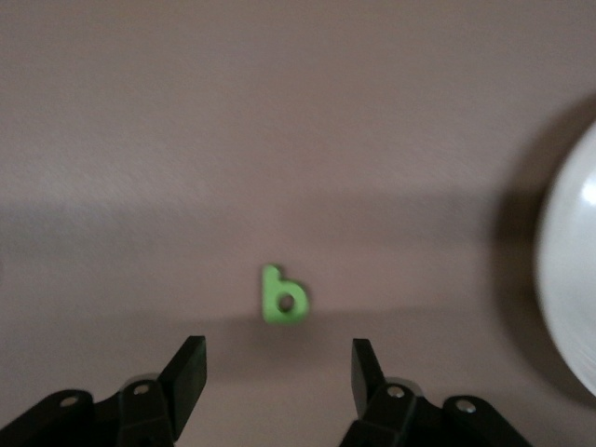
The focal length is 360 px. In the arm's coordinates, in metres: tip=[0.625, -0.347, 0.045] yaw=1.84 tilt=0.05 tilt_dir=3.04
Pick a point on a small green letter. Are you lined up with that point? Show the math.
Small green letter: pixel (277, 289)
Spot straight below the gripper: (282, 329)
Error right in the picture ≈ -0.001 m
Error up in the picture ≈ 0.025 m
Picture right, in the arm's axes = (cos(yaw), sin(yaw)) = (cos(1.84), sin(1.84)) = (-0.266, 0.964)
Picture up, in the arm's axes = (-sin(yaw), cos(yaw)) = (-0.964, -0.266)
Move = error right × picture right + error up × picture up = -0.001 × (-0.266, 0.964) + 0.025 × (-0.964, -0.266) = (-0.024, -0.008) m
New position = tip + move = (0.625, -0.347) + (-0.024, -0.008) = (0.601, -0.355) m
Distance to move = √((-0.024)² + (-0.008)²) = 0.025 m
Lined up (within 0.02 m)? 0.025 ≥ 0.02, so no
